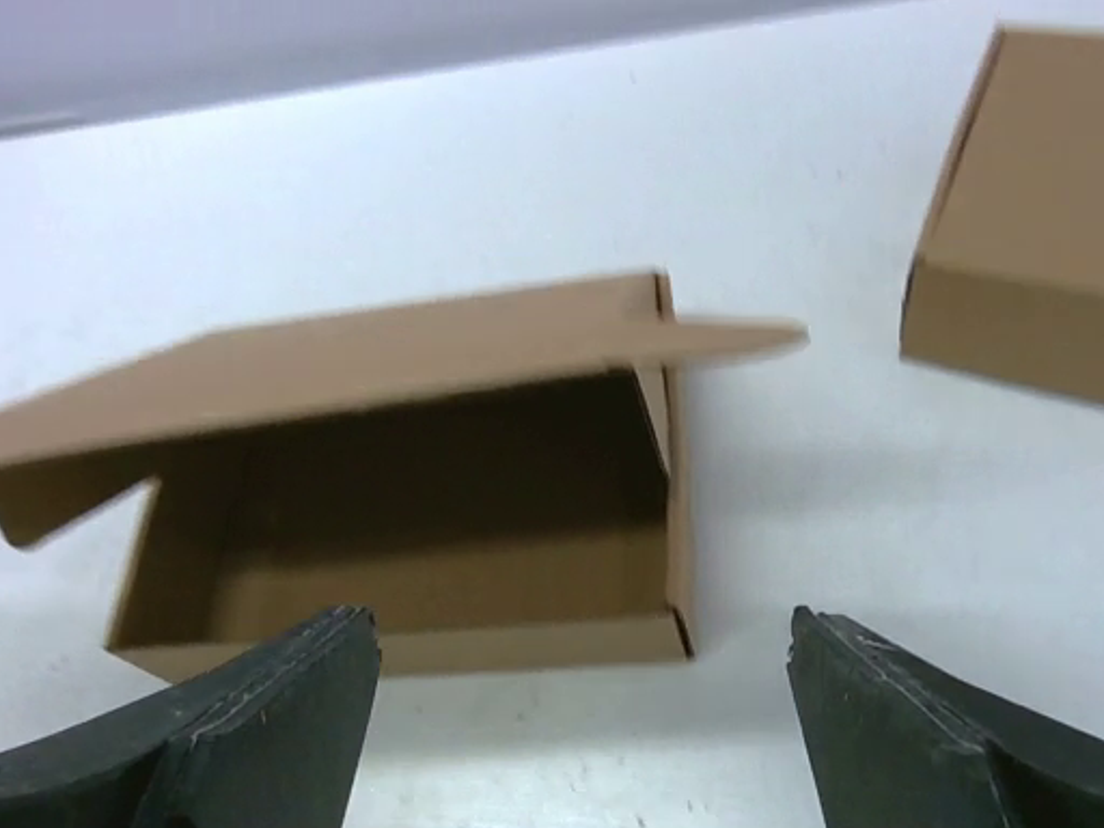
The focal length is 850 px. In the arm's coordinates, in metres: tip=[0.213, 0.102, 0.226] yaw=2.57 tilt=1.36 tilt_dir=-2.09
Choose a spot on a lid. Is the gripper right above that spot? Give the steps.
Lid: pixel (72, 447)
Going straight down, the gripper lands at: (685, 782)
Offset right in the picture ≈ -0.161 m
Offset up in the picture ≈ 0.070 m
Picture right, in the arm's axes = (cos(yaw), sin(yaw)) = (cos(2.57), sin(2.57)) = (-0.841, 0.541)
Picture up, in the arm's axes = (-sin(yaw), cos(yaw)) = (-0.541, -0.841)
Move = offset right × picture right + offset up × picture up = -0.161 × (-0.841, 0.541) + 0.070 × (-0.541, -0.841) = (0.098, -0.146) m
New position = tip + move = (0.213, 0.102) + (0.098, -0.146) = (0.311, -0.044) m
Distance to move = √(0.098² + (-0.146)²) = 0.176 m
Lined up (within 0.02 m)? 0.176 ≥ 0.02, so no
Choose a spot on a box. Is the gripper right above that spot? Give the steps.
Box: pixel (1096, 264)
Going straight down, the gripper lands at: (685, 782)
Offset right in the picture ≈ 0.194 m
Offset up in the picture ≈ 0.201 m
Picture right, in the arm's axes = (cos(yaw), sin(yaw)) = (cos(2.57), sin(2.57)) = (-0.841, 0.541)
Picture up, in the arm's axes = (-sin(yaw), cos(yaw)) = (-0.541, -0.841)
Move = offset right × picture right + offset up × picture up = 0.194 × (-0.841, 0.541) + 0.201 × (-0.541, -0.841) = (-0.272, -0.064) m
New position = tip + move = (0.213, 0.102) + (-0.272, -0.064) = (-0.059, 0.038) m
Distance to move = √((-0.272)² + (-0.064)²) = 0.279 m
Lined up (within 0.02 m)? 0.279 ≥ 0.02, so no
